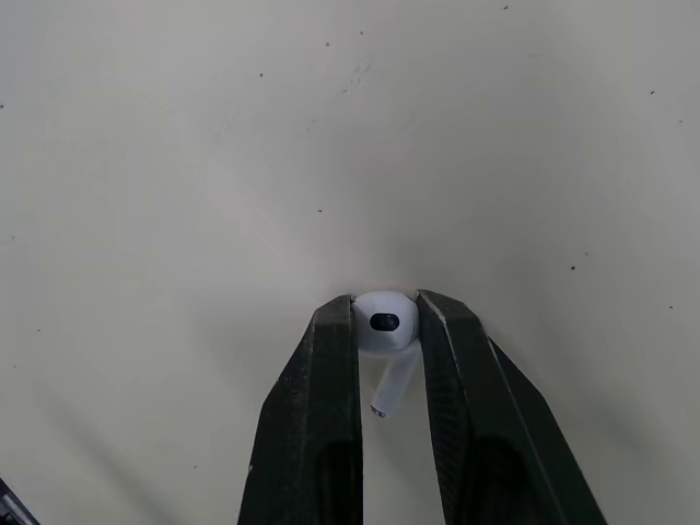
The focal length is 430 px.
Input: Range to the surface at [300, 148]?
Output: 4.0 in.
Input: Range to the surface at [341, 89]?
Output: 3.9 in.
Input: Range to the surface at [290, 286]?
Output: 4.3 in.
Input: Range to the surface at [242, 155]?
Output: 4.1 in.
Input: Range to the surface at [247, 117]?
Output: 4.0 in.
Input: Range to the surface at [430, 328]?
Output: 3.4 in.
